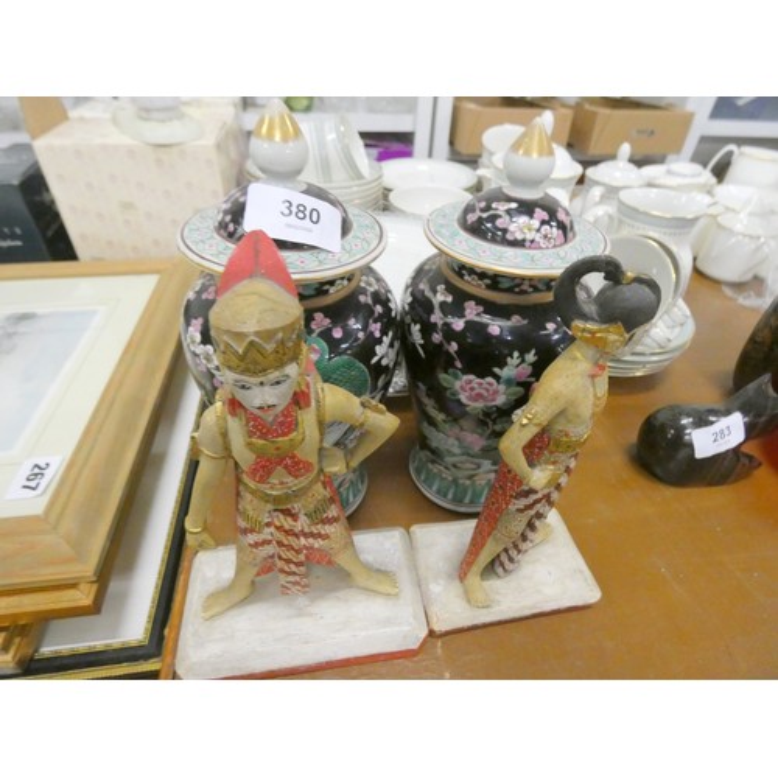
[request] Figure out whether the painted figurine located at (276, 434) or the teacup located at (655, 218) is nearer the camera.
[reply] The painted figurine, by the look of it.
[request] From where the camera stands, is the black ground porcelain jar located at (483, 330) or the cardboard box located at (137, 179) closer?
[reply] The black ground porcelain jar is closest.
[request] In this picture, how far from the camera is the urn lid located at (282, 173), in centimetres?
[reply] That's 47.0 cm.
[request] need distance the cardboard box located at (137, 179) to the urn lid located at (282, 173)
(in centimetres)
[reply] Estimated: 43.8 cm.
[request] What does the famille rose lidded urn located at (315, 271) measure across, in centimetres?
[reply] Around 15.2 cm, I'd say.
